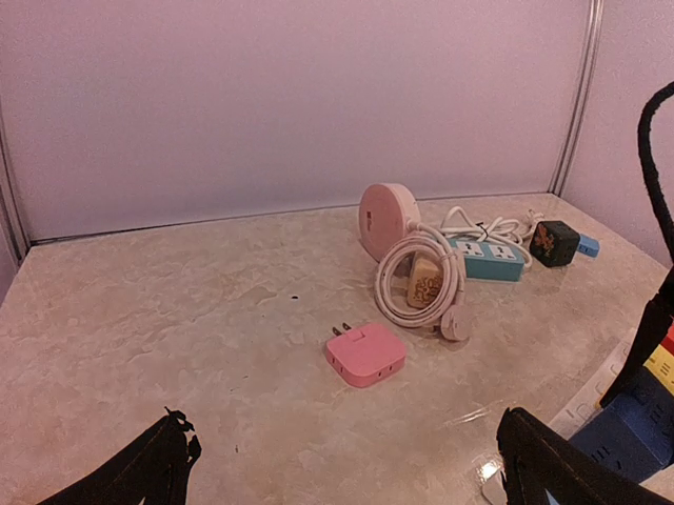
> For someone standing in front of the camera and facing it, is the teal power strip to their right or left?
Left.
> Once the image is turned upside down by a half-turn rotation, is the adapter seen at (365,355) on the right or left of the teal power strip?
Right.
